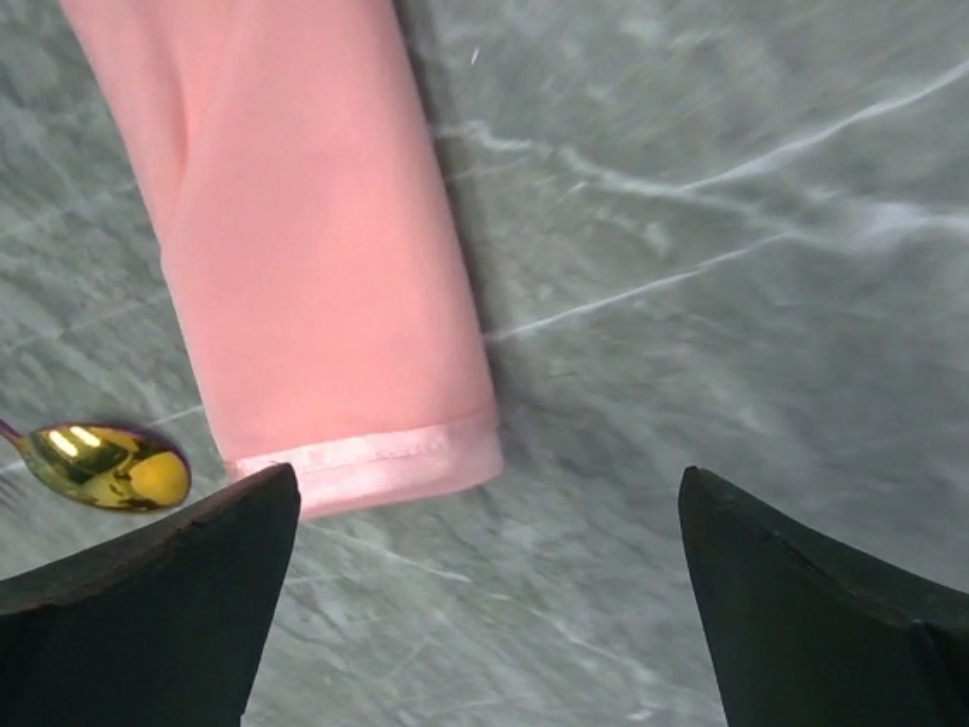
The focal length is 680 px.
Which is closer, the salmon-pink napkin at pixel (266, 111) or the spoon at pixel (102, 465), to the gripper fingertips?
The salmon-pink napkin.
